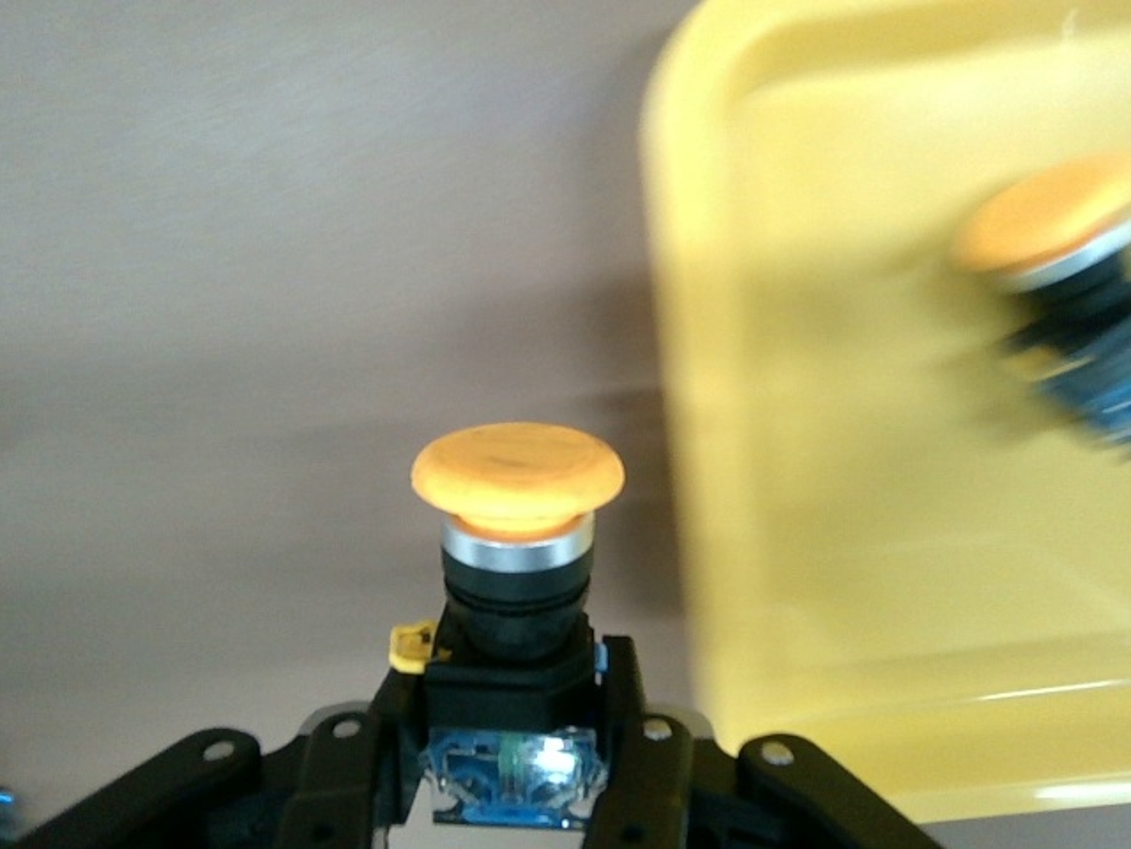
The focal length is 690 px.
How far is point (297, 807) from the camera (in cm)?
9.2
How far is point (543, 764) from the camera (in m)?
0.13
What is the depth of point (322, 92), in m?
0.19
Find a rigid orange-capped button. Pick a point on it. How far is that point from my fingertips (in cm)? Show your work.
Where the fingertips would meet: at (524, 676), depth ≈ 16.4 cm
Rigid orange-capped button: at (520, 481), depth ≈ 11.7 cm
Ahead = object depth − fingertip depth = 11.7 − 16.4 = -4.7 cm
Right of the fingertips ≈ 0.2 cm
Down from the fingertips ≈ -5.0 cm
Straight-line distance = √(ahead² + right² + down²) = √((-4.7)² + 0.2² + (-5.0)²) = 6.9 cm
